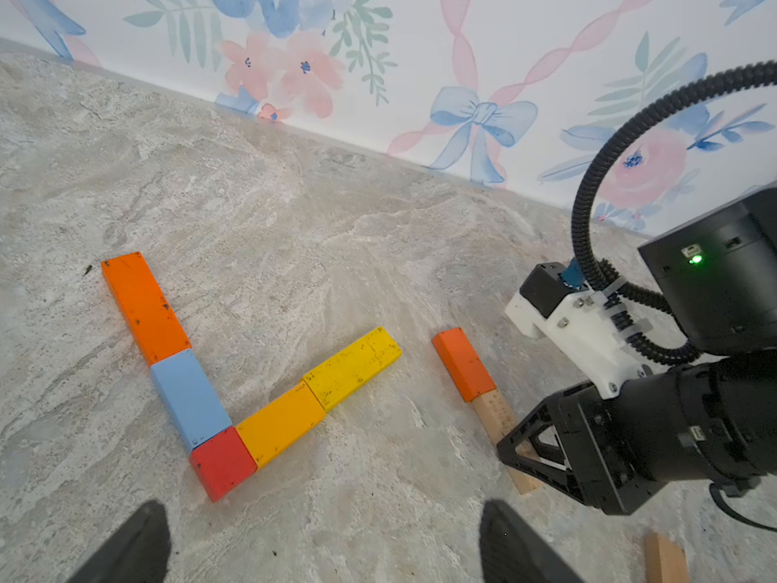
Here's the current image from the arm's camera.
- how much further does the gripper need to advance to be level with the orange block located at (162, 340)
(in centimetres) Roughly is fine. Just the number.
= 18
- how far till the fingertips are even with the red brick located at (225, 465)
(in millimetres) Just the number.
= 120
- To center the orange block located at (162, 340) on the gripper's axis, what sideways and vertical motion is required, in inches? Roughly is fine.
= 4 to the left, 3 down
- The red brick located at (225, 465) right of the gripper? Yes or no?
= no
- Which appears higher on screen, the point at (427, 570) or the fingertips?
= the fingertips
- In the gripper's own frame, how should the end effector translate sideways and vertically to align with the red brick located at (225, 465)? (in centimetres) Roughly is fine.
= 6 to the left, 13 down
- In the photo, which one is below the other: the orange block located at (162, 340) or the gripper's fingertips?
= the gripper's fingertips
